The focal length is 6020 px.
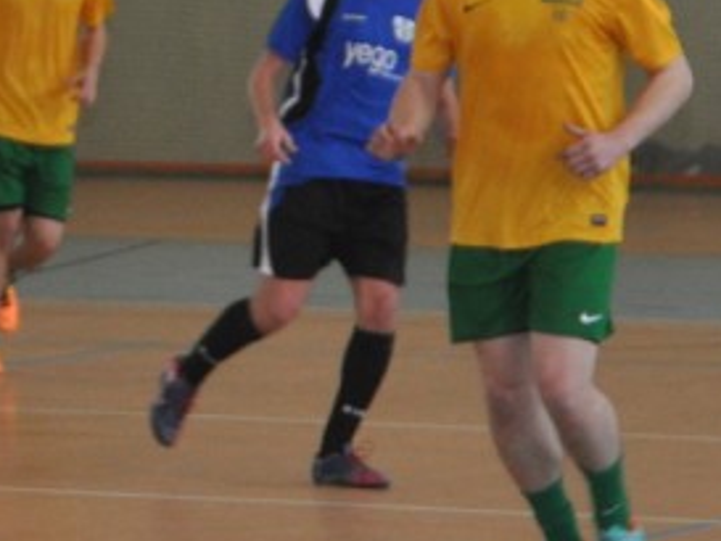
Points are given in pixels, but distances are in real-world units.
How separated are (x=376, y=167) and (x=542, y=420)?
431 cm

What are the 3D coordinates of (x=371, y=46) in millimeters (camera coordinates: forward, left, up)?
(19520, -34, 727)

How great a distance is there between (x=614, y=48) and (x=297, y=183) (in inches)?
183

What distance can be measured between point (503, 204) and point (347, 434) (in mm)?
4112

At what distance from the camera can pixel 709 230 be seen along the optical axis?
3820 cm

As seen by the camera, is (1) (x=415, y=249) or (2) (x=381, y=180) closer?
(2) (x=381, y=180)

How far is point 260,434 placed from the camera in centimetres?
2143

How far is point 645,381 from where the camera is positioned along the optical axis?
24151 mm

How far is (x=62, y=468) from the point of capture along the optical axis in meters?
19.7

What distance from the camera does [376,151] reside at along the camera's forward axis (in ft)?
52.3

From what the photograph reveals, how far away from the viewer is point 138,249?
3541 cm

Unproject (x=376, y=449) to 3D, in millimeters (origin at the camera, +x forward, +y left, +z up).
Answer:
(20624, -54, -615)

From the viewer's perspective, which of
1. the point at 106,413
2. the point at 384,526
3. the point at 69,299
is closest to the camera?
the point at 384,526

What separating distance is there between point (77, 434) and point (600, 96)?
257 inches

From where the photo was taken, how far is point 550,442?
50.2 feet

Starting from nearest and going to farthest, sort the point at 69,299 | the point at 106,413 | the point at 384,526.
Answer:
the point at 384,526 < the point at 106,413 < the point at 69,299

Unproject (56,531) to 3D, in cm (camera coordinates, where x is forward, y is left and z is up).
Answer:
(1729, 87, -75)

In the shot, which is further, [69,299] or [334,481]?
[69,299]

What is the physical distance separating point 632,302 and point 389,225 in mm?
10503

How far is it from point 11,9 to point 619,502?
36.8ft

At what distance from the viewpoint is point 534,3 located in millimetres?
15013

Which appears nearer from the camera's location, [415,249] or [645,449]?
[645,449]

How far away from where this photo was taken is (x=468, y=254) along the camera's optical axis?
49.7 ft
